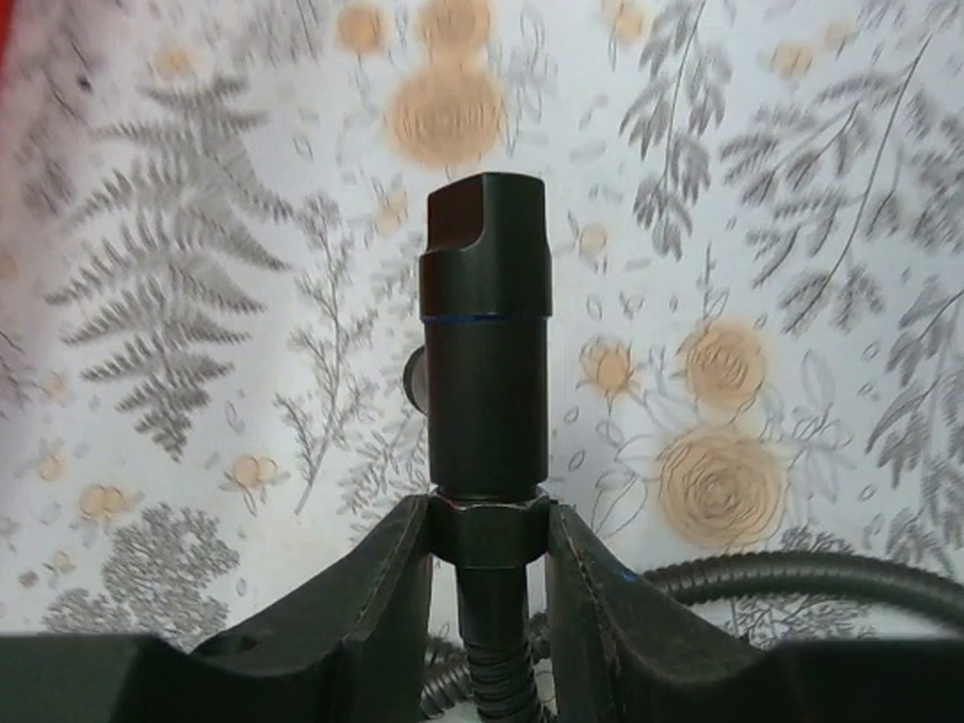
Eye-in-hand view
> Which way, left or right, is the correct direction to pan the camera to centre the black hose at (771, 572)?
Right
> Of the black hose at (771, 572) and the black cylindrical fitting at (487, 265), is the black hose at (771, 572) the one that isn't nearer the camera?
Yes
> If you numbered the black cylindrical fitting at (487, 265) and the black hose at (771, 572) from left to right, which would get number 1: the black cylindrical fitting at (487, 265) or the black hose at (771, 572)?
The black cylindrical fitting
